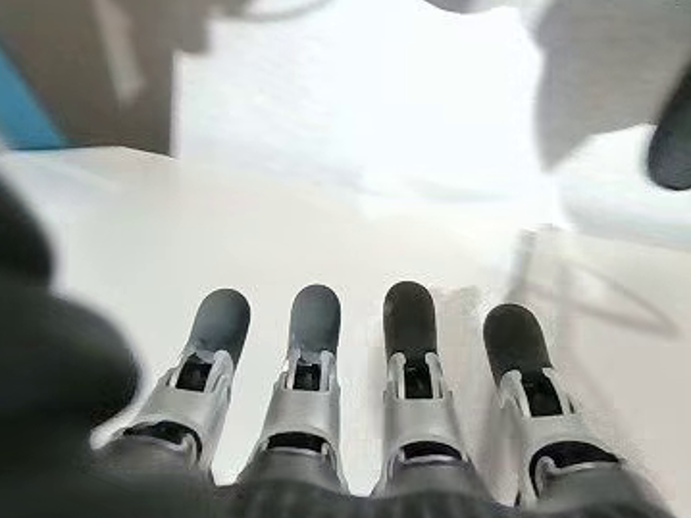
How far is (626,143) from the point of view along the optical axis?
0.49 metres

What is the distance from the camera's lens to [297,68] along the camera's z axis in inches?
21.55

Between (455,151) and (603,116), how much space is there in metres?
0.12

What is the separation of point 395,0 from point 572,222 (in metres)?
0.25

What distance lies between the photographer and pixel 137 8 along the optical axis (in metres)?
0.58

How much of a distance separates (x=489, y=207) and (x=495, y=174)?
0.03 meters

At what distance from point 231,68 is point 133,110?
0.401ft

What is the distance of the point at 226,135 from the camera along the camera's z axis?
0.58 metres

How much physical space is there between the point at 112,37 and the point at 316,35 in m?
0.22

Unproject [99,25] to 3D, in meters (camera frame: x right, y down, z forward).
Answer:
(-0.252, -0.236, 0.594)

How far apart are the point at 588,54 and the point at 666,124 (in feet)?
0.27

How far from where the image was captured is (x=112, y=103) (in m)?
0.61

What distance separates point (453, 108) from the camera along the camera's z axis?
1.707ft

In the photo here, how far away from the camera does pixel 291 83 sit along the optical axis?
0.55m

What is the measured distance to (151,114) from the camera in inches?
23.55

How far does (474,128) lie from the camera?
0.52 m

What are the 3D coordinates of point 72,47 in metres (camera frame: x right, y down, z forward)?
(-0.289, -0.222, 0.609)

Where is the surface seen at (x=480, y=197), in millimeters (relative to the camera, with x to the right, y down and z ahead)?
(122, -55, 533)
